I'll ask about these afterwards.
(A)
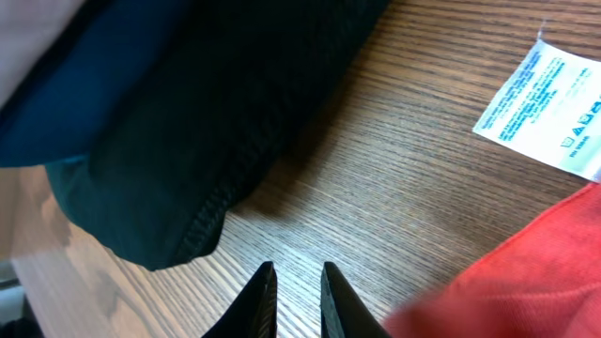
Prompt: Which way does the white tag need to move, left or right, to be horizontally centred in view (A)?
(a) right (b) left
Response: (b) left

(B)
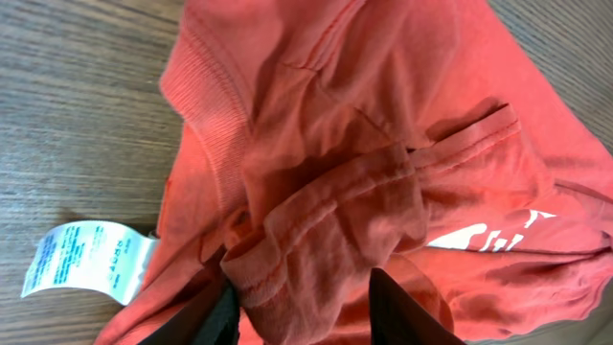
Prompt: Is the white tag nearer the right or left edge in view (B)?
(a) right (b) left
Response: (b) left

